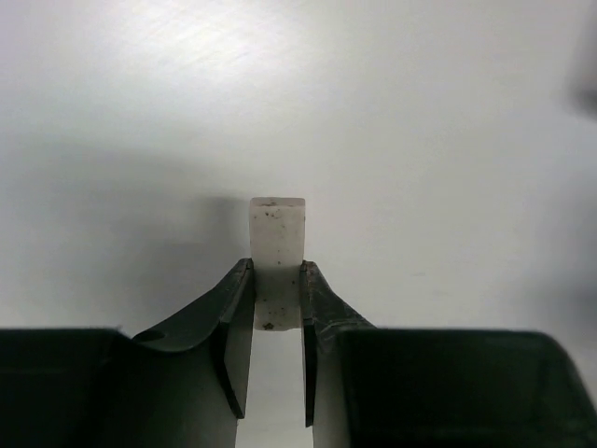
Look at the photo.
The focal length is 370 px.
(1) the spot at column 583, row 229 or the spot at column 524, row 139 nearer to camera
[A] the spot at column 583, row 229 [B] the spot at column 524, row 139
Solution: [B]
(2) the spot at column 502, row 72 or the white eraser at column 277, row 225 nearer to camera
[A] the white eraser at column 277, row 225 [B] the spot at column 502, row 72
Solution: [A]
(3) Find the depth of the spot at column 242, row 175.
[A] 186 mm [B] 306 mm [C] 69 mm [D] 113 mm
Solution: [A]
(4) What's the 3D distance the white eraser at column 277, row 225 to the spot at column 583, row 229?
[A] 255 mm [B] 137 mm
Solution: [A]
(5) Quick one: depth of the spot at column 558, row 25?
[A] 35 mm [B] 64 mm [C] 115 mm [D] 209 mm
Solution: [D]
